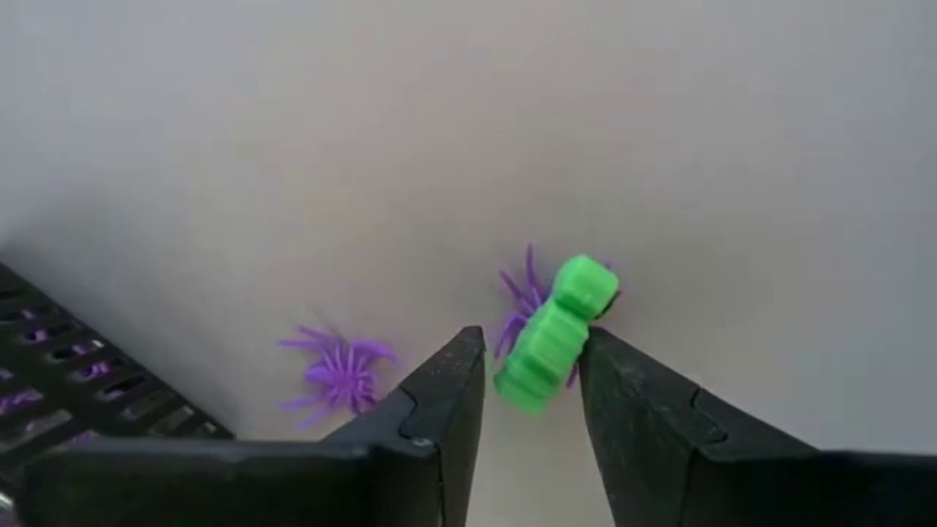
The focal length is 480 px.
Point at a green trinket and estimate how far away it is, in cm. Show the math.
Position in the image: (555, 335)
Endpoints: (515, 404), (599, 263)
Span in the image = √((599 − 515)² + (404 − 263)²) = 164 px
True span ≈ 3.5 cm
Distance = focal length × true span / span in the image = 480 × 3.5 / 164 = 10.2 cm
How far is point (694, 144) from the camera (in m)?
0.109
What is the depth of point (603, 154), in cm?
11.1
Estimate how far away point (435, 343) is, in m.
0.124
